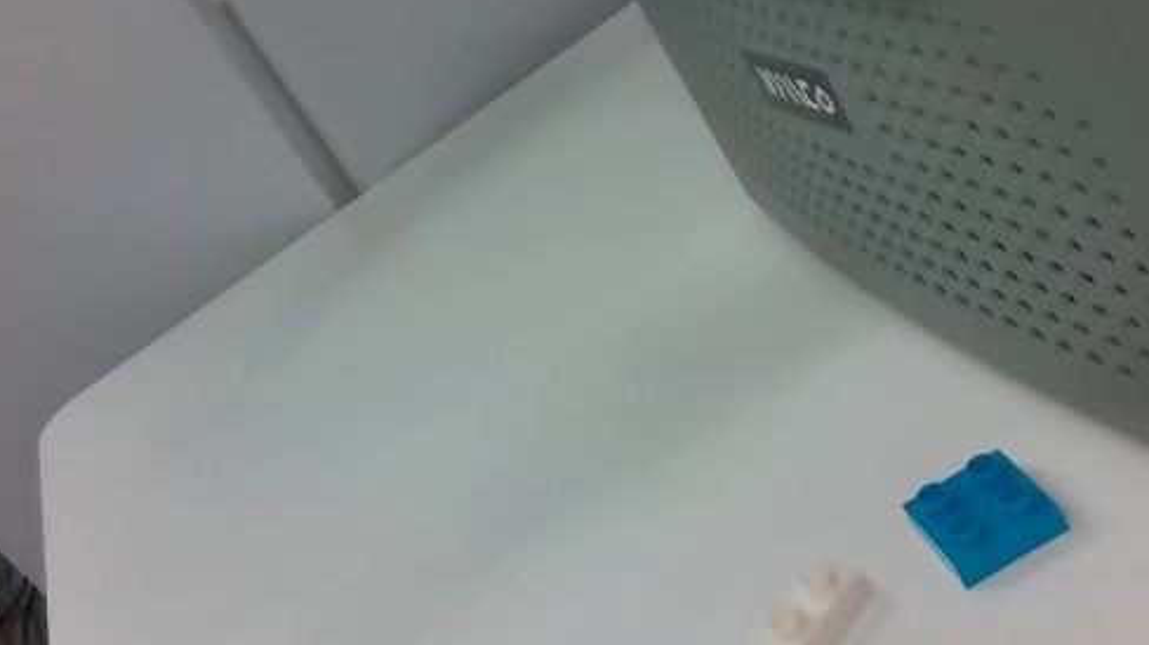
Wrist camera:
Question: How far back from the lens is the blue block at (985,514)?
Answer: 383 millimetres.

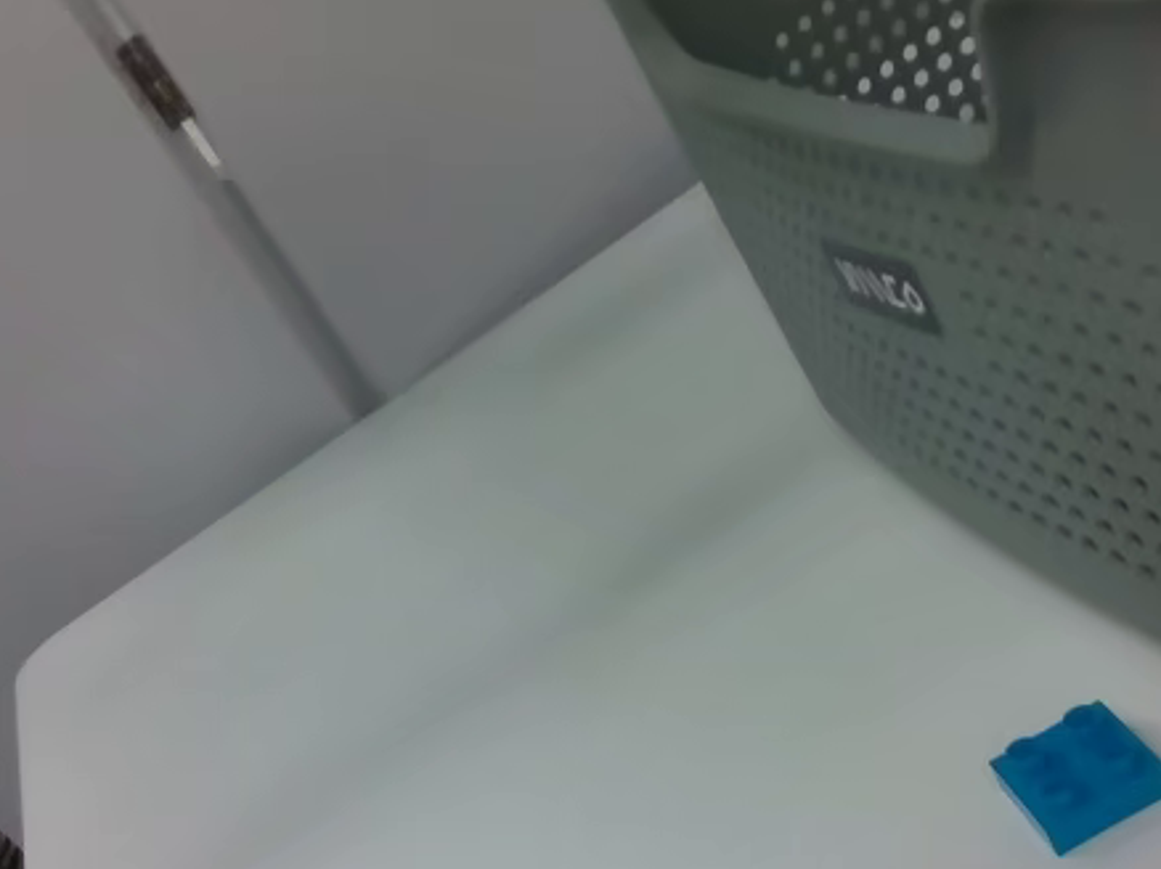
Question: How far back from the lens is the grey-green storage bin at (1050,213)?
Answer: 302 millimetres.

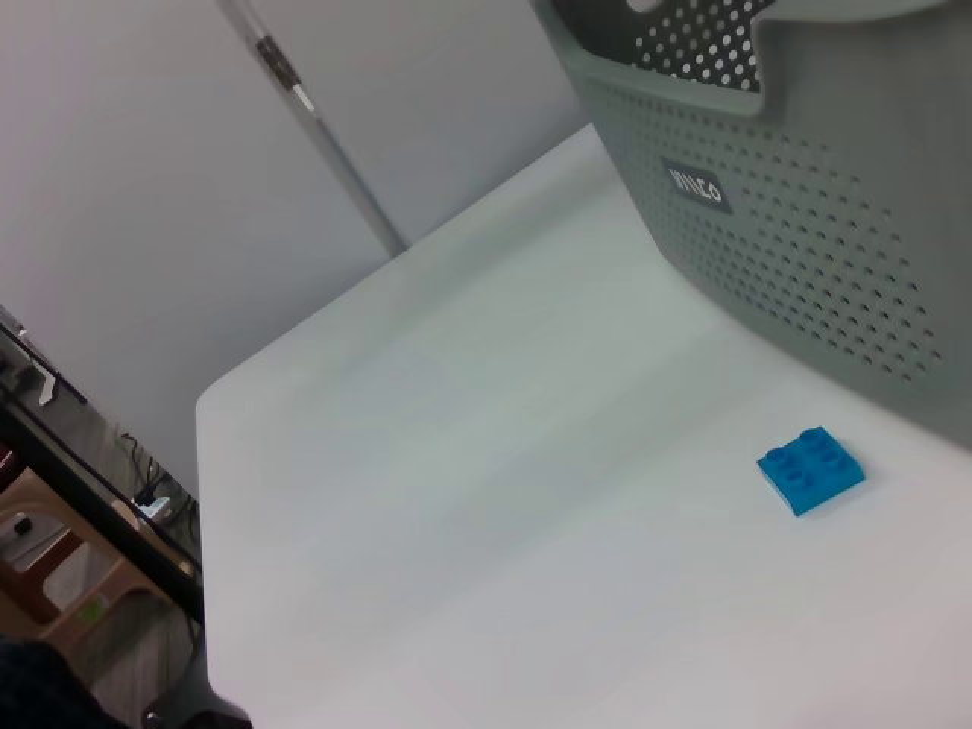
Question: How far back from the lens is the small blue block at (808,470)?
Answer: 378 millimetres.

